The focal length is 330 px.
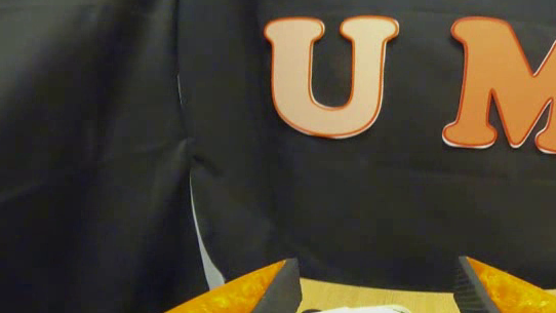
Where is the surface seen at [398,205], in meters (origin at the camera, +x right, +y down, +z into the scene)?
(0.269, 0.132, 0.704)

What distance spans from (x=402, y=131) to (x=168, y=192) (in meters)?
0.65

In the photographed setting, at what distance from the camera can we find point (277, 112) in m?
0.82

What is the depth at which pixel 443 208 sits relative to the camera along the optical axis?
2.129 ft

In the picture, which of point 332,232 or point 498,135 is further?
point 332,232

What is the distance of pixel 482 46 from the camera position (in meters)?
0.52

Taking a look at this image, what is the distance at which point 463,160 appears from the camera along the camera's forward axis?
60.2 centimetres

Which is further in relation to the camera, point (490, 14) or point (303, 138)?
point (303, 138)

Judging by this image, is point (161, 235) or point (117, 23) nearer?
point (117, 23)

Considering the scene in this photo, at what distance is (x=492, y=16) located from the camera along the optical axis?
19.57 inches

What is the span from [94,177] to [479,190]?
855mm

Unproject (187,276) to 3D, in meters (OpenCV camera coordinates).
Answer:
(-0.307, 0.421, 0.950)

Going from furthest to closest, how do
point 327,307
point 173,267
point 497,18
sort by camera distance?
1. point 173,267
2. point 327,307
3. point 497,18

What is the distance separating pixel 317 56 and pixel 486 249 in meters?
0.66

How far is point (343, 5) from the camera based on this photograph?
2.165 ft

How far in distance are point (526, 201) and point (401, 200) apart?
0.29m

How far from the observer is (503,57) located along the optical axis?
1.649 ft

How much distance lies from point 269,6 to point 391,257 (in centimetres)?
78.5

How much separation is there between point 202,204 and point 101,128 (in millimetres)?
423

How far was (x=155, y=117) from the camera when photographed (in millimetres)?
839

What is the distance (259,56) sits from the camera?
84.2cm

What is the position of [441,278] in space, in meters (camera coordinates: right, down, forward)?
(0.385, 0.364, 0.700)

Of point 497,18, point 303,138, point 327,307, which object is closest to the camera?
point 497,18
